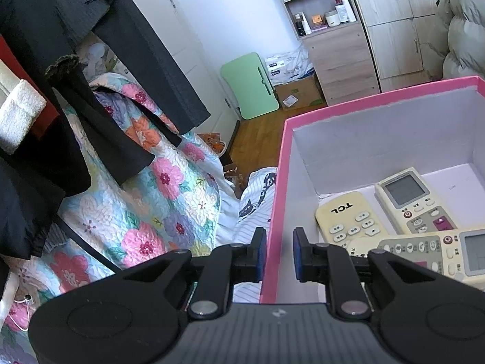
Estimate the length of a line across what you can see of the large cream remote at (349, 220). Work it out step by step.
True size ≈ 5.6 cm
Edge pixels: (321, 232), (373, 211)
Size in the image = sqrt((373 - 321)^2 + (232 - 211)^2) = 56 px
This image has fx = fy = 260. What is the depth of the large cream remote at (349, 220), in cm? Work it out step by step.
Depth = focal length * true size / size in the image = 260 * 5.6 / 56 = 26.0 cm
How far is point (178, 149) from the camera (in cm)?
100.1
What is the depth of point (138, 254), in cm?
65.4
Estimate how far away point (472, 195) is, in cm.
21.0
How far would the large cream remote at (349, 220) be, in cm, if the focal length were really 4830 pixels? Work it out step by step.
Depth = focal length * true size / size in the image = 4830 * 5.6 / 56 = 483.0 cm
